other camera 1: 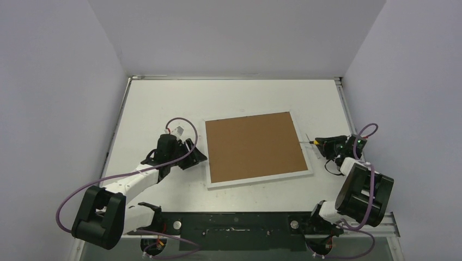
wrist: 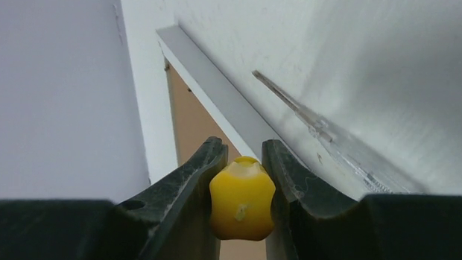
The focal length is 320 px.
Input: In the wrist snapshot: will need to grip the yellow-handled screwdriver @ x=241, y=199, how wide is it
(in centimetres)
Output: 1.8 centimeters
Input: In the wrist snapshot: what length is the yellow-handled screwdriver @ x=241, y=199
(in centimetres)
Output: 2.6 centimeters
